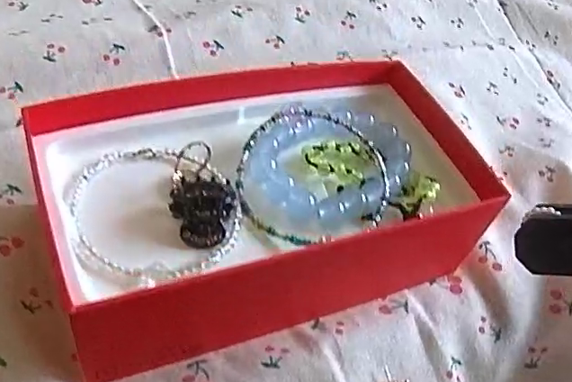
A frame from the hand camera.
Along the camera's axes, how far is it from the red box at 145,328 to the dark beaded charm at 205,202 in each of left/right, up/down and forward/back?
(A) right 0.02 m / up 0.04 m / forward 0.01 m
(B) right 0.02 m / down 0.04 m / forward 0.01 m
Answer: A
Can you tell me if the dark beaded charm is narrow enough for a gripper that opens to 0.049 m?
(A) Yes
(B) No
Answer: A
